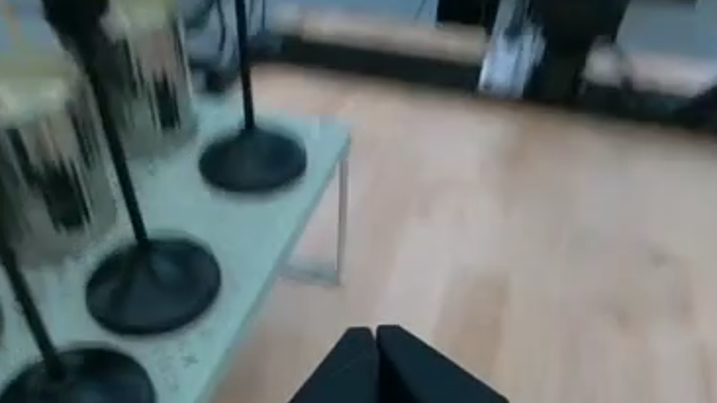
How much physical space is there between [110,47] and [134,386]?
196 millimetres

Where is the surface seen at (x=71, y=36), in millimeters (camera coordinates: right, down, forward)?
(-133, -77, 288)

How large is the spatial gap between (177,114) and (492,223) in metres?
0.309

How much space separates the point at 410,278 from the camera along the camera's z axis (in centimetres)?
52.5

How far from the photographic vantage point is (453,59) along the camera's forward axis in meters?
0.809

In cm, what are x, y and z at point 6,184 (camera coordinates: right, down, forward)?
(-16.8, -0.8, 29.1)

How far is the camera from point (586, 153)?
685 millimetres

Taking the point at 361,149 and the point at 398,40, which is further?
the point at 398,40

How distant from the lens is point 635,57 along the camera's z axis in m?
0.822

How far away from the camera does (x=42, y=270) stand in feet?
1.054

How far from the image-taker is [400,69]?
0.783m

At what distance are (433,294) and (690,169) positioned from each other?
13.15 inches

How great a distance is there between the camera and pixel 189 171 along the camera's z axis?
0.394 metres

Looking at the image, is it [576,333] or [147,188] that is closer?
[147,188]

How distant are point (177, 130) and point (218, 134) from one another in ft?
0.095

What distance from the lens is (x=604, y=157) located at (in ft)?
2.229

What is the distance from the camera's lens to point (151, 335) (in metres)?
0.290

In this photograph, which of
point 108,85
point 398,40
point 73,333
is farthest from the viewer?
point 398,40

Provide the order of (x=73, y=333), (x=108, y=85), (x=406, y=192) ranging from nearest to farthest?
(x=73, y=333) < (x=108, y=85) < (x=406, y=192)

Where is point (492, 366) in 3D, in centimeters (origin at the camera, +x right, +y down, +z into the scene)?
(9.6, 12.0, 46.0)

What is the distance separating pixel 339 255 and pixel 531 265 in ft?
0.540

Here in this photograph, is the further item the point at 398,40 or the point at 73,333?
the point at 398,40

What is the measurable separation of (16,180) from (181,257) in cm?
8.6
